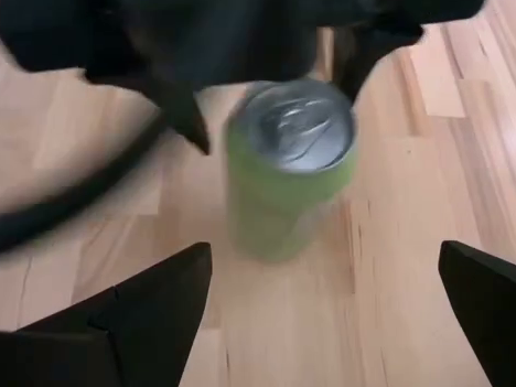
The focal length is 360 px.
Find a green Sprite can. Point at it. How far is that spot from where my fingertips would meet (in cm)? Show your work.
Where the fingertips would meet: at (331, 254), depth ~ 10.9 cm
Green Sprite can: at (290, 130), depth ~ 15.7 cm
Ahead = object depth - fingertip depth = 15.7 - 10.9 = 4.8 cm
Right of the fingertips ~ -1.3 cm
Down from the fingertips ~ -4.6 cm
Straight-line distance = sqrt(ahead**2 + right**2 + down**2) = sqrt(4.8**2 + (-1.3)**2 + (-4.6)**2) = 6.8 cm
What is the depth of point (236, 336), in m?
0.23
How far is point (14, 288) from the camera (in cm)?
22.0
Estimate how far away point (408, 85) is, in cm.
35.3
